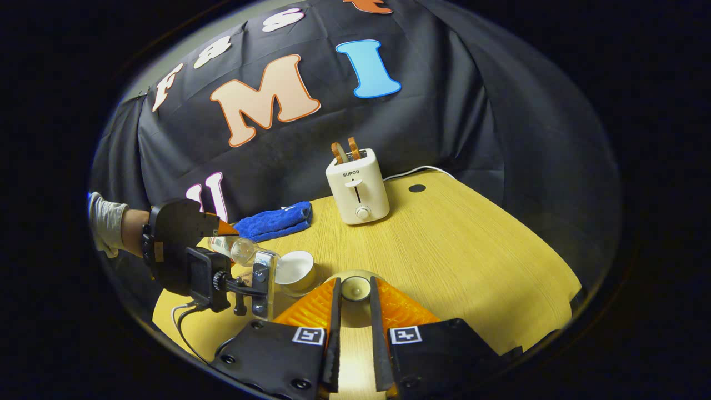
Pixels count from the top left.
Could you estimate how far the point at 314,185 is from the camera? 678 mm
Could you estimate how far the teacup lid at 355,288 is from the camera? 128 mm
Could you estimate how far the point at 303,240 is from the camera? 440 mm
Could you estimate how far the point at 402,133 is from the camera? 543 mm
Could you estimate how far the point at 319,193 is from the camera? 694 mm
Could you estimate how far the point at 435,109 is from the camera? 482 mm
